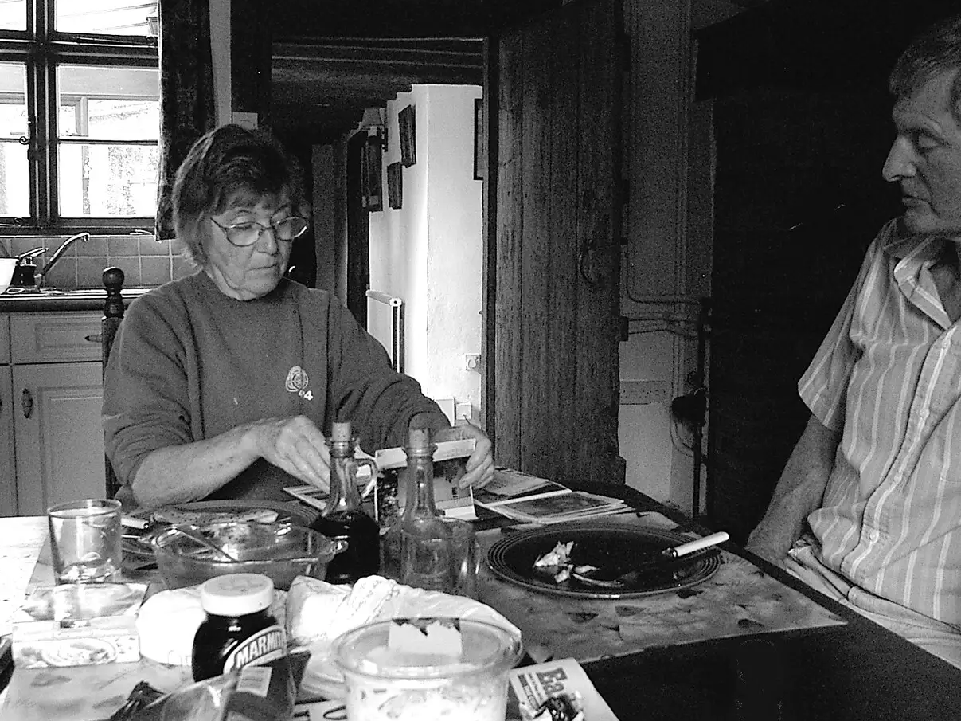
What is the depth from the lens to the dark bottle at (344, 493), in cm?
117.9
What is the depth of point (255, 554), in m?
1.055
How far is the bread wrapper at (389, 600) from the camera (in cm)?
95.7
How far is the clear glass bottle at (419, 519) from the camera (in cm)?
112.2
